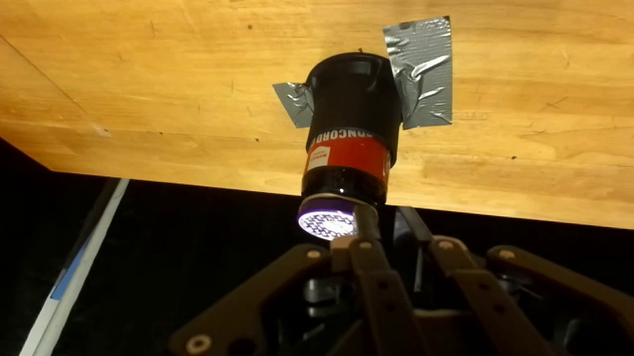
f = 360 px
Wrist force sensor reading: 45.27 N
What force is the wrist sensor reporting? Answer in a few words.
45.27 N
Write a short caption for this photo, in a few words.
Gripper reaching for a jar on wood
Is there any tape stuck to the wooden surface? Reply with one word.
Yes
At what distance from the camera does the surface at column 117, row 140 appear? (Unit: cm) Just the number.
52.9
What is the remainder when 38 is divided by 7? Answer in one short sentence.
The remainder is 3.
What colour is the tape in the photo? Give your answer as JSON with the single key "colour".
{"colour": "silver"}
